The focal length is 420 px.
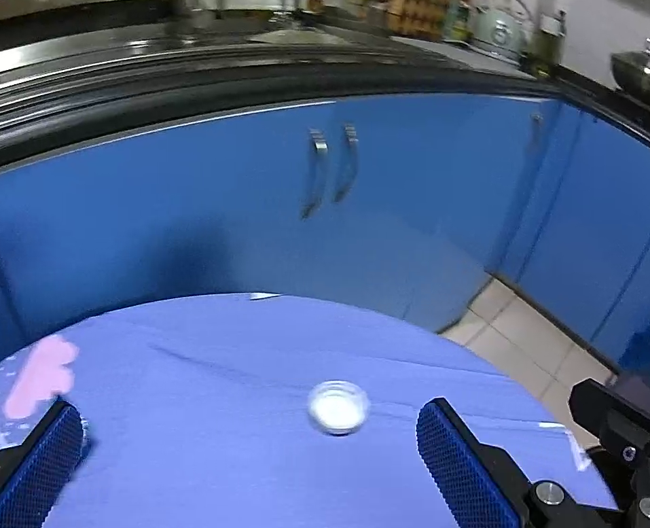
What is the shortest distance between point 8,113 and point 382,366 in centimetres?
35.8

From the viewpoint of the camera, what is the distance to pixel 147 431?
0.249 meters

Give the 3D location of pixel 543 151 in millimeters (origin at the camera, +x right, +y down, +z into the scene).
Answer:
(723, -366, 1199)

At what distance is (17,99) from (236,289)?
32.4 centimetres

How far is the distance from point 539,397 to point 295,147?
3.631ft

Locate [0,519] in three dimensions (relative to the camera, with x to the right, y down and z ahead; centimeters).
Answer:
(-5.9, 4.9, 5.0)

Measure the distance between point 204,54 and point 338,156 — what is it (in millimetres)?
201

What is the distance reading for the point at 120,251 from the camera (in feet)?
1.140

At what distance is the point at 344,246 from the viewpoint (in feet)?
2.028

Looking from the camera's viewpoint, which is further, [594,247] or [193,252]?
[594,247]

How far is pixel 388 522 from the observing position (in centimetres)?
23.0

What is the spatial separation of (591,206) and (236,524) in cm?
138.9

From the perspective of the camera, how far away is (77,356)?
28.3cm

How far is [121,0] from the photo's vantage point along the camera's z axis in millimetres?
635

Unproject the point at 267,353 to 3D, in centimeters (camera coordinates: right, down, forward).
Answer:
(-4.5, 7.1, 32.6)

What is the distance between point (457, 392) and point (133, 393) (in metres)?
0.257

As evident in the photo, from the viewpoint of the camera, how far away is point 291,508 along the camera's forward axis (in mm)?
227

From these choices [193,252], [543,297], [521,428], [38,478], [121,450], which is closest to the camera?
[38,478]

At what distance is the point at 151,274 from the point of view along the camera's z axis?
387mm

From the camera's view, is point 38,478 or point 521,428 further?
point 521,428

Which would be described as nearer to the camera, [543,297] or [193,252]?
[193,252]

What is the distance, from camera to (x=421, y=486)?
255 mm

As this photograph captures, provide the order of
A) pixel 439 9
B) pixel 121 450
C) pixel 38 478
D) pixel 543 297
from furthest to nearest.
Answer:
pixel 543 297
pixel 439 9
pixel 121 450
pixel 38 478
